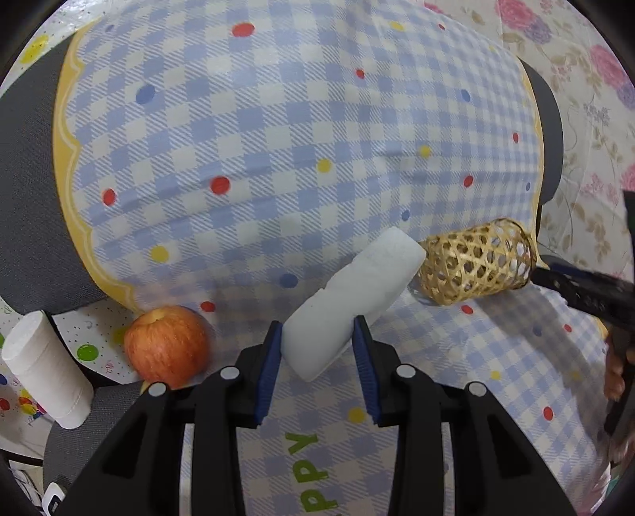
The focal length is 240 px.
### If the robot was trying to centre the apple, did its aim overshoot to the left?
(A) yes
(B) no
B

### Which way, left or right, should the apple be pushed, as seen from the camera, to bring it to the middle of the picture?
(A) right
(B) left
A

